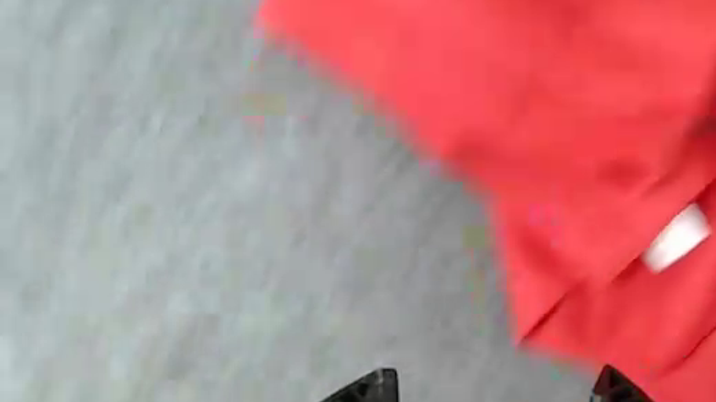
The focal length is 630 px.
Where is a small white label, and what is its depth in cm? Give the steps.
Pixel: (676, 236)
Endpoints: (645, 266), (704, 215)
Apparent size = sqrt((704 - 645)^2 + (266 - 215)^2) = 78 px
Real size: about 2.8 cm
Depth = focal length * real size / apparent size = 630 * 2.8 / 78 = 22.6 cm
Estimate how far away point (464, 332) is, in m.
0.23
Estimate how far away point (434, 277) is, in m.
0.23
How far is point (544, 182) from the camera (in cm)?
22.9
